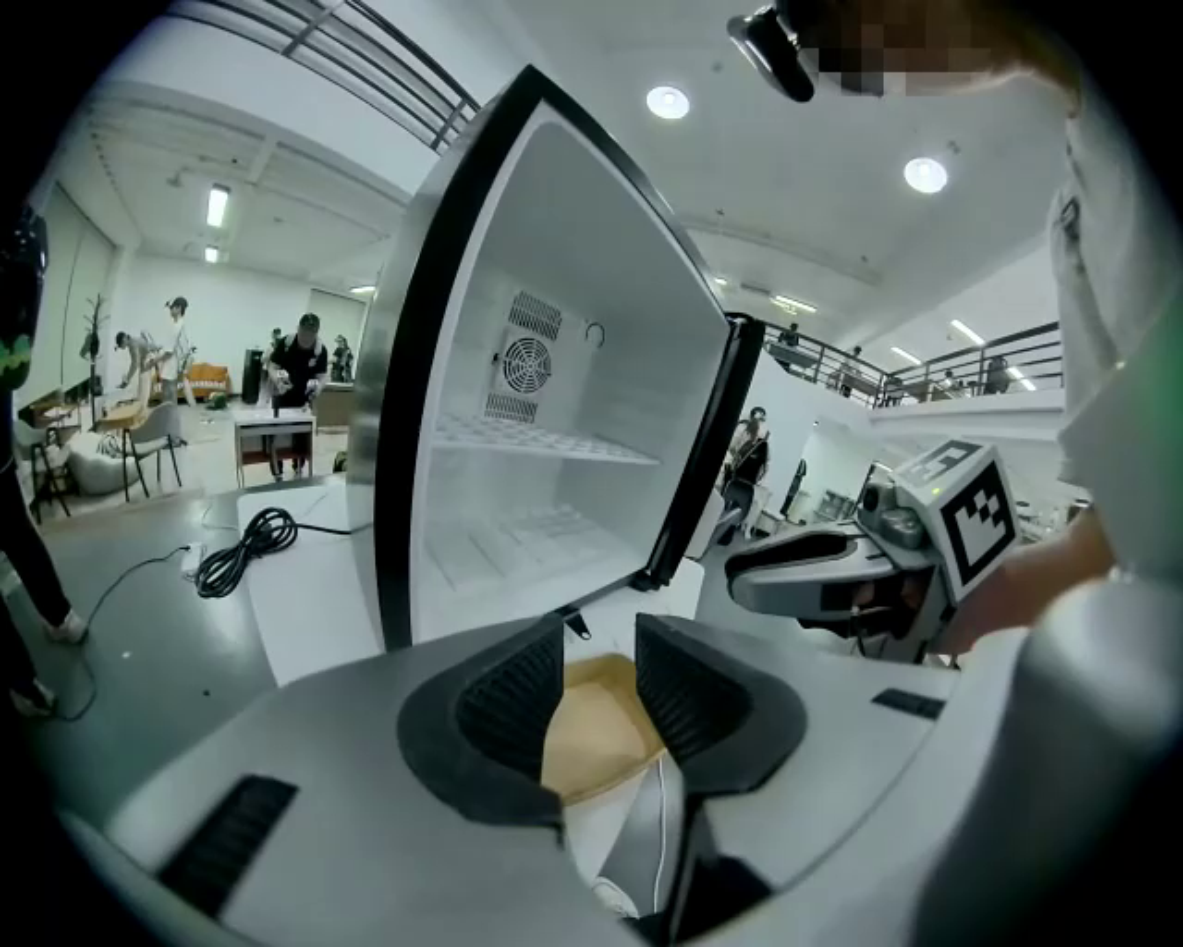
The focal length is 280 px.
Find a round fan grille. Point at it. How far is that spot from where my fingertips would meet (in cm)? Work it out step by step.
Where the fingertips would meet: at (613, 603), depth ≈ 11.0 cm
Round fan grille: at (527, 359), depth ≈ 37.3 cm
Ahead = object depth − fingertip depth = 37.3 − 11.0 = 26.3 cm
Right of the fingertips ≈ -10.3 cm
Down from the fingertips ≈ -21.9 cm
Distance = √(ahead² + right² + down²) = √(26.3² + (-10.3)² + (-21.9)²) = 35.7 cm
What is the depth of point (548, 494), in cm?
52.5
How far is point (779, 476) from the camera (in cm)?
357.5
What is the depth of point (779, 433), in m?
3.494
